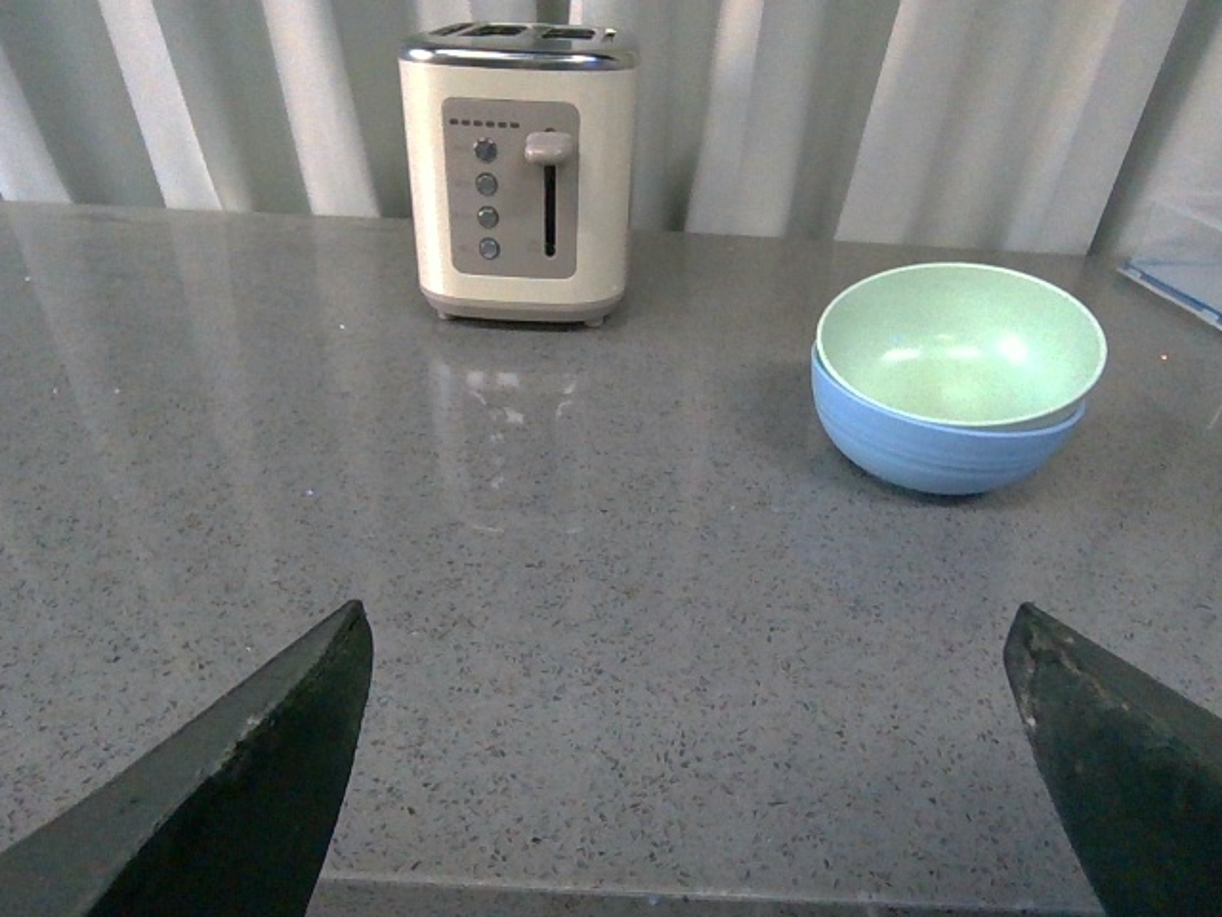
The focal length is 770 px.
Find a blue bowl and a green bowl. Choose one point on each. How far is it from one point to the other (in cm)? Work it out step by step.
Blue bowl: pixel (913, 453), depth: about 35.3 cm
Green bowl: pixel (957, 344), depth: about 43.5 cm
Difference in the image plane: about 8.6 cm
Depth difference = 43.5 - 35.3 = 8.2 cm
Distance = sqrt(difference in the image plane^2 + depth difference^2) = sqrt(8.6^2 + 8.2^2) = 11.9 cm
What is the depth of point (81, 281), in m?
0.611
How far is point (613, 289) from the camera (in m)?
0.540
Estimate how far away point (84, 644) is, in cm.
28.7
